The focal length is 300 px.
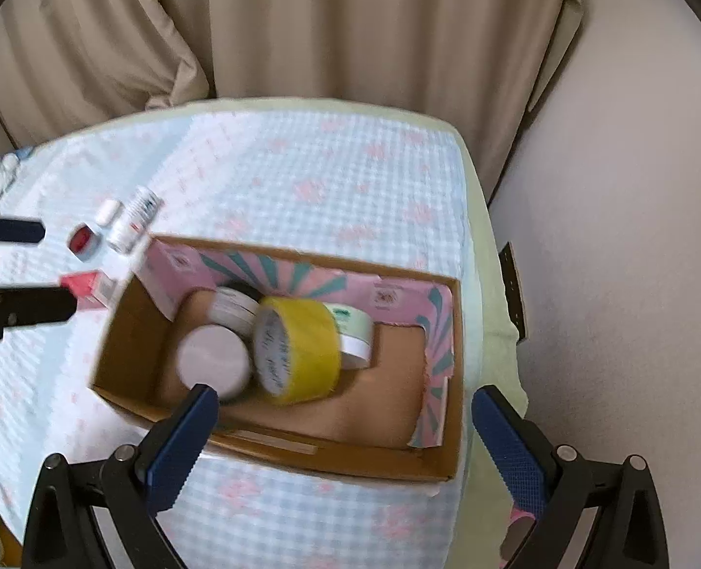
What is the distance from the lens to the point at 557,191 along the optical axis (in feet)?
1.506

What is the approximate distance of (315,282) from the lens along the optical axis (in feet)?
0.922

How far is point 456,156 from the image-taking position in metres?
0.501

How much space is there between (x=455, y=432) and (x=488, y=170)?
2.267ft

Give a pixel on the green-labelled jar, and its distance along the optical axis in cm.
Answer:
(355, 333), 26.0 cm

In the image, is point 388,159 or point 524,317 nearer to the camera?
point 388,159

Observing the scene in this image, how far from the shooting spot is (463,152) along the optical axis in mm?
528

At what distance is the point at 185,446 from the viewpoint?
0.240 ft

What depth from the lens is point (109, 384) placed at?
206 mm

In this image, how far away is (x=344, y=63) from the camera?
603mm

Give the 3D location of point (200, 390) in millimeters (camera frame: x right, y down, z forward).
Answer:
(-53, 37, 92)

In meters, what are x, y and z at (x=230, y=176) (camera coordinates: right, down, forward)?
(-0.198, -0.183, 0.451)

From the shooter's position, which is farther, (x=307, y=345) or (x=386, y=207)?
(x=386, y=207)

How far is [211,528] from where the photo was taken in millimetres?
201

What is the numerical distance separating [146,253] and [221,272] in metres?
0.086

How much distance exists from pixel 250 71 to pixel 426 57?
0.444m

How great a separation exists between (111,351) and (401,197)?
16.57 inches

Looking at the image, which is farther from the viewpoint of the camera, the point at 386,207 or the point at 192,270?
the point at 386,207
